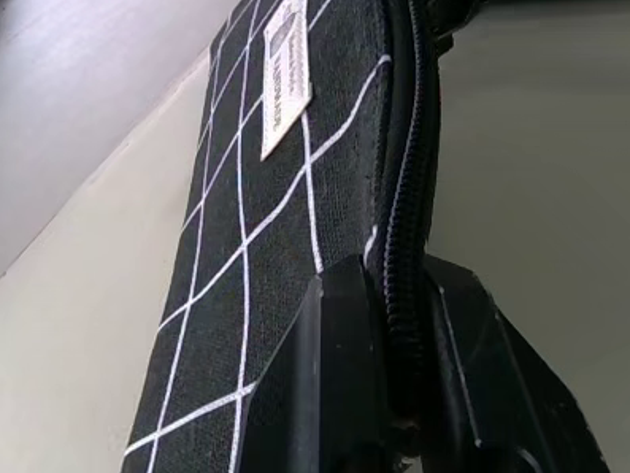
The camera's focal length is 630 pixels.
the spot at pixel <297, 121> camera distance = 15.1 centimetres
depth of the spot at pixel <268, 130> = 16.5 centimetres
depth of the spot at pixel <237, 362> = 13.6 centimetres
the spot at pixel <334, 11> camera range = 14.9 centimetres
